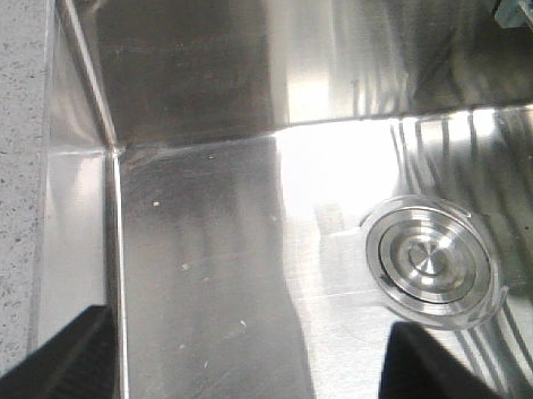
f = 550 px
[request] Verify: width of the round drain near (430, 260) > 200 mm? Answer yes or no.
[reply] No.
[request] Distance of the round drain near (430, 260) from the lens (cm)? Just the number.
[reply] 50.5
